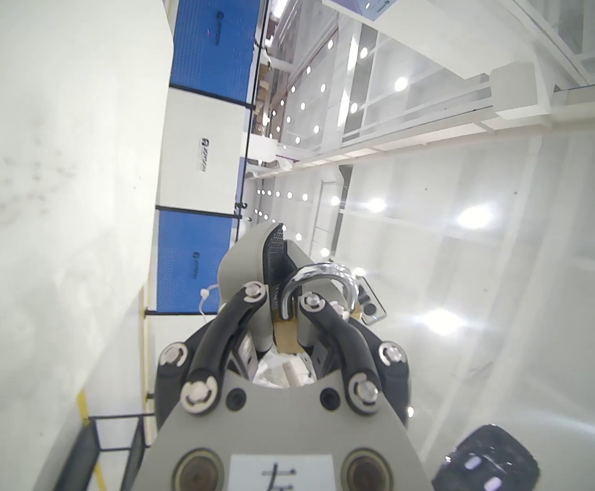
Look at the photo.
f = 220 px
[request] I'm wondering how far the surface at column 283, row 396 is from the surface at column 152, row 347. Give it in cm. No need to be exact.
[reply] 406 centimetres.
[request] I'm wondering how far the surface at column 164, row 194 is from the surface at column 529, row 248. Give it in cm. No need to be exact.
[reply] 561 centimetres.
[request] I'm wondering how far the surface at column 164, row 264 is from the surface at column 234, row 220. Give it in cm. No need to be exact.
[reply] 112 centimetres.
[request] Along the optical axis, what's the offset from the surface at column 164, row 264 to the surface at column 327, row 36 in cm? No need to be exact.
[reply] 260 centimetres.
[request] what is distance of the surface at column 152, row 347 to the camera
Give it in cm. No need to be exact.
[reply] 324 centimetres.
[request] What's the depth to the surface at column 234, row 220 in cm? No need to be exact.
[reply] 303 centimetres.
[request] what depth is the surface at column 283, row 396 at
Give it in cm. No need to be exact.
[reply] 6 centimetres.
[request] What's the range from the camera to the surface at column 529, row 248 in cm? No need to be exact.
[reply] 340 centimetres.
